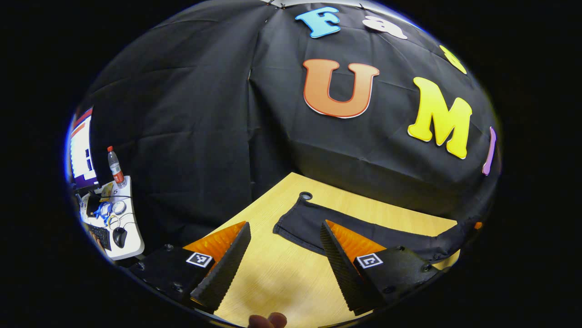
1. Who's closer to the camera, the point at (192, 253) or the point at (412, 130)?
The point at (192, 253) is the nearer one.
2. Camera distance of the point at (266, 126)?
It's roughly 0.623 metres from the lens.
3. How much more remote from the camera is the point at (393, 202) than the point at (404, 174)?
About 0.078 metres.
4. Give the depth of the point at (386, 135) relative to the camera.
About 0.409 metres.
